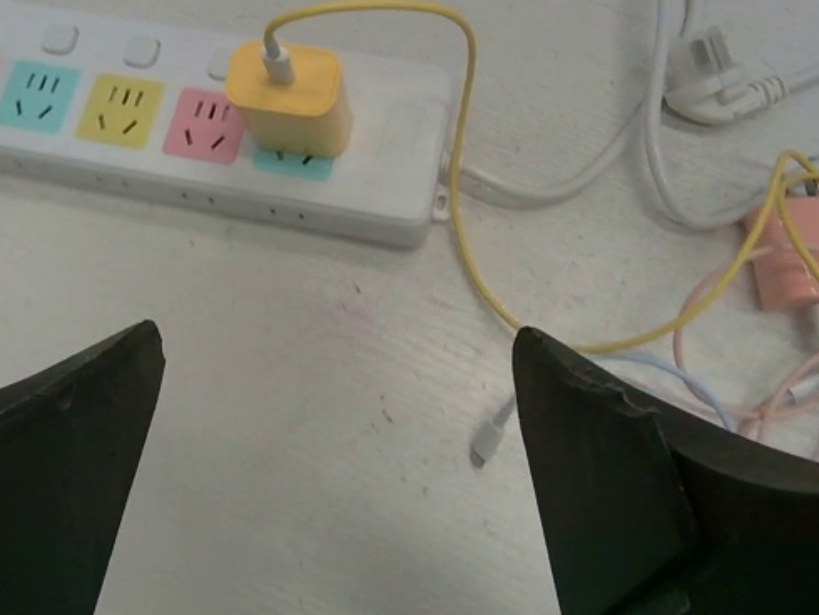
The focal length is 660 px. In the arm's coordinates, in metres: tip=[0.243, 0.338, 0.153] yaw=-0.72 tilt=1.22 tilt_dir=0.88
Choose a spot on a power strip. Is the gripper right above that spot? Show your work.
Power strip: at (144, 109)
Where the gripper would land: (376, 412)
Gap right in the image ≈ -0.101 m
Gap up in the image ≈ 0.130 m
Image right, in the arm's axes = (cos(yaw), sin(yaw)) = (cos(-0.72), sin(-0.72)) = (0.752, -0.659)
Image up, in the arm's axes = (-sin(yaw), cos(yaw)) = (0.659, 0.752)
Move = gap right · image right + gap up · image up = -0.101 · (0.752, -0.659) + 0.130 · (0.659, 0.752) = (0.010, 0.164) m
New position = tip + move = (0.243, 0.338) + (0.010, 0.164) = (0.253, 0.502) m
Length of the move = √(0.010² + 0.164²) = 0.164 m
Lined up (within 0.02 m)? 0.164 ≥ 0.02, so no
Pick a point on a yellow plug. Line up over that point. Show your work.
Yellow plug: at (296, 102)
Where the gripper would land: (376, 412)
Gap right in the image ≈ -0.024 m
Gap up in the image ≈ 0.103 m
Image right, in the arm's axes = (cos(yaw), sin(yaw)) = (cos(-0.72), sin(-0.72)) = (0.752, -0.659)
Image up, in the arm's axes = (-sin(yaw), cos(yaw)) = (0.659, 0.752)
Move = gap right · image right + gap up · image up = -0.024 · (0.752, -0.659) + 0.103 · (0.659, 0.752) = (0.050, 0.093) m
New position = tip + move = (0.243, 0.338) + (0.050, 0.093) = (0.293, 0.431) m
Length of the move = √(0.050² + 0.093²) = 0.106 m
Lined up to begin with (within 0.02 m)? 0.106 ≥ 0.02, so no
